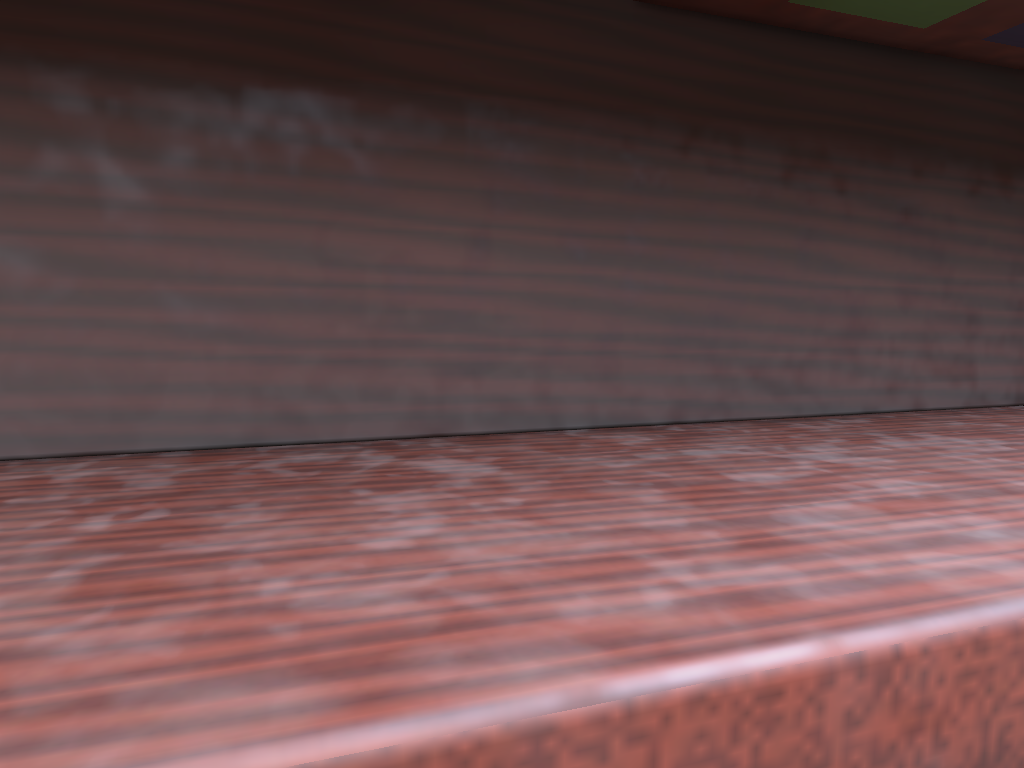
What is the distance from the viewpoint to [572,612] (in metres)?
0.24

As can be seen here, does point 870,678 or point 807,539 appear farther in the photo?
point 807,539

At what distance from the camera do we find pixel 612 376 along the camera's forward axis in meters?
0.64

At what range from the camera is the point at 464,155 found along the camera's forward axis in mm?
577

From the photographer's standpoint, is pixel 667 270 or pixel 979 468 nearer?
pixel 979 468

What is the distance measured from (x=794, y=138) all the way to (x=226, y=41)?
54.0 centimetres

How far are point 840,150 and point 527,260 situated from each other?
375 millimetres

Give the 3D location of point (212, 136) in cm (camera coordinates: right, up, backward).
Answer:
(-23.1, 19.1, -51.2)

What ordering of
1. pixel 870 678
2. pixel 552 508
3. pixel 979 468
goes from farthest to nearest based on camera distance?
1. pixel 979 468
2. pixel 552 508
3. pixel 870 678

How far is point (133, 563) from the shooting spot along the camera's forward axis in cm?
29.1

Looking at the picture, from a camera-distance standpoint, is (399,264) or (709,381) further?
(709,381)

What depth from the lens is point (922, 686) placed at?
0.24 metres

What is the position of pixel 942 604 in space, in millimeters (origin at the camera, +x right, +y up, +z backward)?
(164, -84, -253)

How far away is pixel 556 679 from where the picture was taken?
0.20 metres

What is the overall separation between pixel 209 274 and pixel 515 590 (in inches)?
15.31

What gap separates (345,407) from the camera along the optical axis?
0.56 metres

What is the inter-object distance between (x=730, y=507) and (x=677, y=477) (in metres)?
0.07

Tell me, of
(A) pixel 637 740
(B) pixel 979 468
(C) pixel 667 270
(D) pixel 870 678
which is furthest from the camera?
(C) pixel 667 270

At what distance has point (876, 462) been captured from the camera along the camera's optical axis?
50.3 cm

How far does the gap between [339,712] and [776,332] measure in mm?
630

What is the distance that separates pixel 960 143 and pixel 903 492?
1.815ft

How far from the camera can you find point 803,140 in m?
0.69

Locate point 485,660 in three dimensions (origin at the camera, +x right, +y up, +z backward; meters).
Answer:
(-0.008, -0.088, -0.210)
